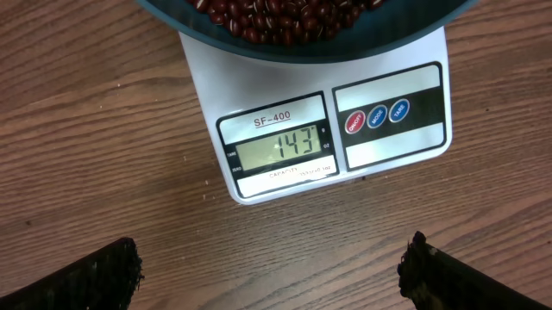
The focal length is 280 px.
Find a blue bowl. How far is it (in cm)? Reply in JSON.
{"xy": [420, 17], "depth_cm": 9.9}
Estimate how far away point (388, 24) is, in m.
0.117
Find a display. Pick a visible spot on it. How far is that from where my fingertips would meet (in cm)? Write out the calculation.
Where the fingertips would meet: at (274, 254), depth ≈ 9.5 cm
Display: at (290, 145), depth ≈ 17.9 cm
Ahead = object depth - fingertip depth = 17.9 - 9.5 = 8.4 cm
Right of the fingertips ≈ 0.9 cm
Down from the fingertips ≈ -4.1 cm
Straight-line distance = sqrt(ahead^2 + right^2 + down^2) = sqrt(8.4^2 + 0.9^2 + (-4.1)^2) = 9.4 cm
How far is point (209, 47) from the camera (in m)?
0.163
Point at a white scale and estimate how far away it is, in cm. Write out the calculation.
Position in the image: (315, 125)
Edges: (205, 119), (450, 113)
Apparent span = sqrt((450 - 205)^2 + (119 - 113)^2) = 245 px
Actual span ≈ 15.5 cm
Distance = focal length * actual span / apparent span = 280 * 15.5 / 245 = 17.7 cm
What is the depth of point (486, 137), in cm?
20.1
